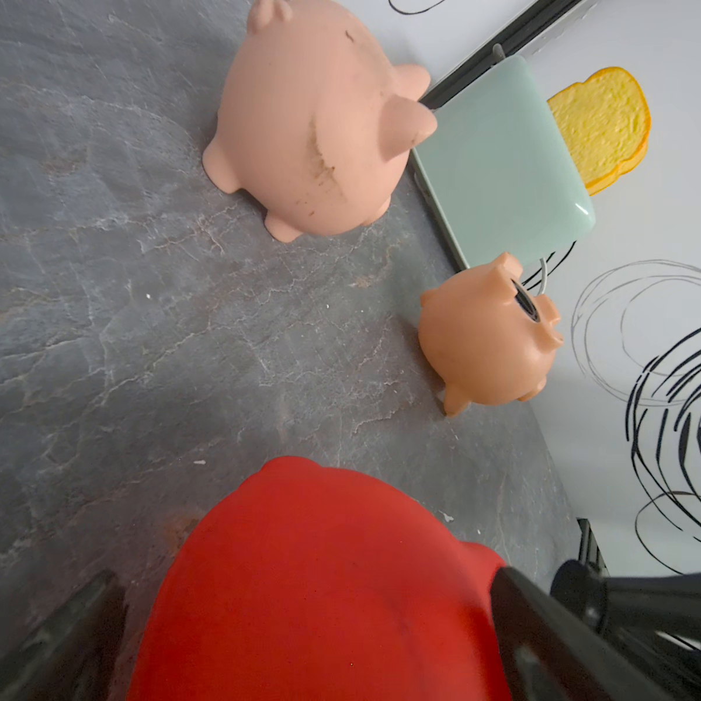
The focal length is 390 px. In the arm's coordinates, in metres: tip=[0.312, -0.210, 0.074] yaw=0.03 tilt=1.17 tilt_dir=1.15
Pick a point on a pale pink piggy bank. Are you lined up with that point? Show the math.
Pale pink piggy bank: pixel (325, 120)
Going straight down, the gripper lands at: (304, 576)
Error right in the image ~ 0.014 m
Error up in the image ~ 0.185 m
Image right, in the arm's axes = (cos(yaw), sin(yaw)) = (cos(0.03), sin(0.03)) = (1.000, 0.030)
Image up, in the arm's axes = (-sin(yaw), cos(yaw)) = (-0.030, 1.000)
Move = error right * image right + error up * image up = 0.014 * (1.000, 0.030) + 0.185 * (-0.030, 1.000) = (0.008, 0.185) m
Target = tip + move = (0.312, -0.210) + (0.008, 0.185) = (0.320, -0.025) m
Distance to move = sqrt(0.008**2 + 0.185**2) = 0.185 m
Lined up (within 0.02 m)? 0.185 >= 0.02, so no
